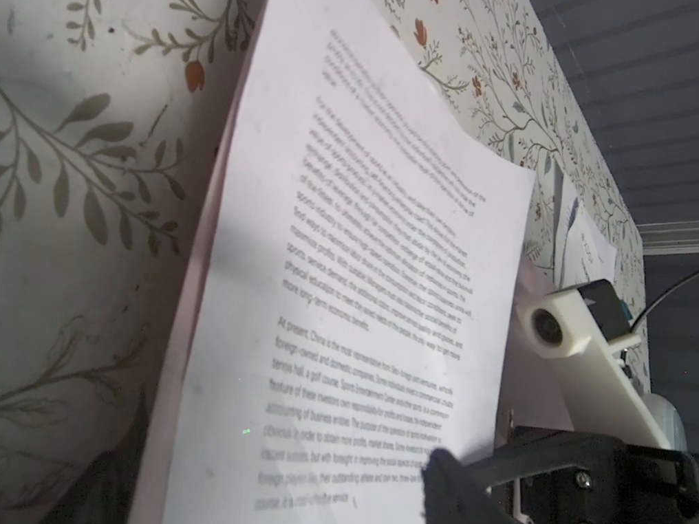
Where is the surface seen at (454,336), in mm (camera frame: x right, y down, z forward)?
(50, 34, 254)

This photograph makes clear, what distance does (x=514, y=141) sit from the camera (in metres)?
0.396

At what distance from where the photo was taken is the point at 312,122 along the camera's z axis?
0.173m

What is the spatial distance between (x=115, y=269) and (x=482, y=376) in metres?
0.211

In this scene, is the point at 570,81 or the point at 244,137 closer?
the point at 244,137

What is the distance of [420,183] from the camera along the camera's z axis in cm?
23.3

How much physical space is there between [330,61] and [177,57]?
0.067m

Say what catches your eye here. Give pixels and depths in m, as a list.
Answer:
- sheet (362, 265): 0.193 m

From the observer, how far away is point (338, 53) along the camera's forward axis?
187mm

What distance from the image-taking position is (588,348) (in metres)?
0.281

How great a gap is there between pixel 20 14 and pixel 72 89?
0.020 m

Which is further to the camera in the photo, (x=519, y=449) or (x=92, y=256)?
(x=519, y=449)

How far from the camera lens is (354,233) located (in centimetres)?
19.0

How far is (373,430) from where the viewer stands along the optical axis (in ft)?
0.646

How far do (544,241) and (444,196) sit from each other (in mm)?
219

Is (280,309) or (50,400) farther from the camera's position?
(280,309)

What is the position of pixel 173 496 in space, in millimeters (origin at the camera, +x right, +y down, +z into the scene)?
(-45, 55, 116)

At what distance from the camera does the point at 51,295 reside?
10.6 centimetres
